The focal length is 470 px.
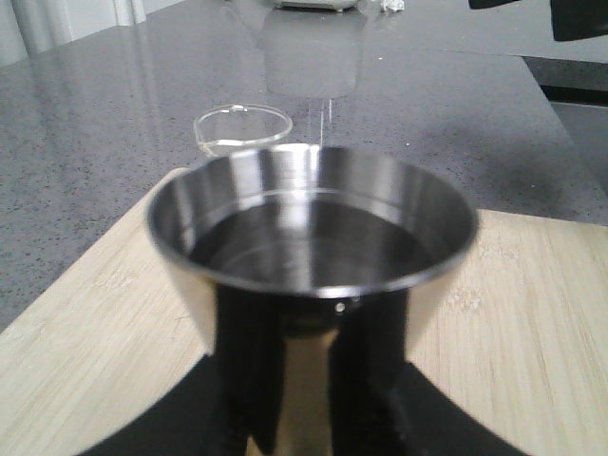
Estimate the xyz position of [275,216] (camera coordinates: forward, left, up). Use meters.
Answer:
(0.098, 0.006, -0.001)

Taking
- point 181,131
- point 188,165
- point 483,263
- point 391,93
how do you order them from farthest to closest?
point 391,93 > point 181,131 > point 188,165 > point 483,263

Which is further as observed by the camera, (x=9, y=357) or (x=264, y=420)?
(x=9, y=357)

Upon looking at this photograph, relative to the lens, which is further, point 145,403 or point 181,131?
point 181,131

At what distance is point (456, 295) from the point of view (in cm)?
22.1

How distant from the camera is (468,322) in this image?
208mm

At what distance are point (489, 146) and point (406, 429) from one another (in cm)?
38.4

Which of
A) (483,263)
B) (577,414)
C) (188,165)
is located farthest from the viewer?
(188,165)

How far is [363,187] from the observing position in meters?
0.097

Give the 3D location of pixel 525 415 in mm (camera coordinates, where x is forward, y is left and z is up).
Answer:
(170, -80, -74)

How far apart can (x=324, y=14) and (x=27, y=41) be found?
49.9cm

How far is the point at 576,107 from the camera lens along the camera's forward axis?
2.205ft

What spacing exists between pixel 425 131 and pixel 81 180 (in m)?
0.291

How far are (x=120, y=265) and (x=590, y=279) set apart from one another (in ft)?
0.762

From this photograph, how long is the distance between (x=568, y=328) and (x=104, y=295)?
207mm

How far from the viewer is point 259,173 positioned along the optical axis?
9.5 centimetres

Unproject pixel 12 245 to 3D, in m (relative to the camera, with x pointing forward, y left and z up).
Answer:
(0.274, 0.169, -0.021)

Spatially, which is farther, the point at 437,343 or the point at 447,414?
the point at 437,343

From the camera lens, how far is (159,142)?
40.0cm

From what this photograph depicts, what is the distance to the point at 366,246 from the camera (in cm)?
9.8

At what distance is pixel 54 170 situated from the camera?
1.153 feet

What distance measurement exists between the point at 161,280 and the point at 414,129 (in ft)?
0.954

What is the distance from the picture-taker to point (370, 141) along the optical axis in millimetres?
412
